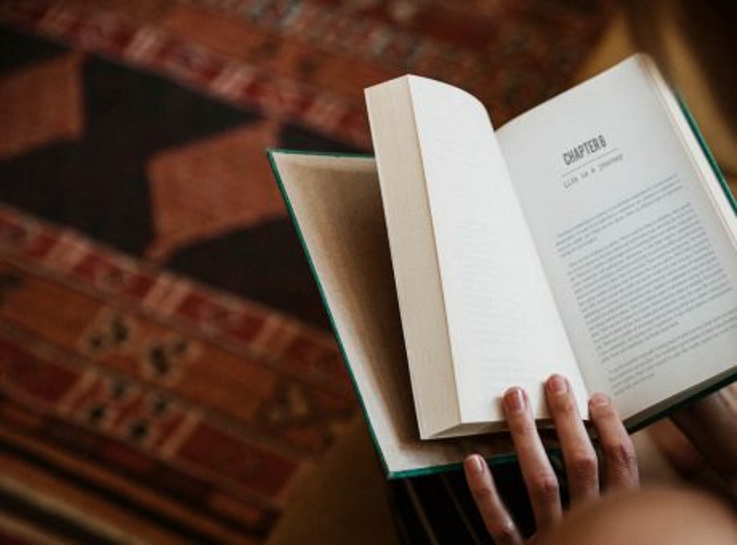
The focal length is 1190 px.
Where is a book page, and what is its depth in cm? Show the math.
Position in the image: (484, 260)
Opposite edges: (439, 84), (539, 417)
Size in the image = √((539 − 439)² + (417 − 84)²) = 348 px
True size ≈ 19.5 cm
Depth = focal length × true size ÷ size in the image = 1190 × 19.5 ÷ 348 = 66.7 cm
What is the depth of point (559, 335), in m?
0.689
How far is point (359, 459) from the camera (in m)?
0.823
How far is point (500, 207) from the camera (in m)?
0.695
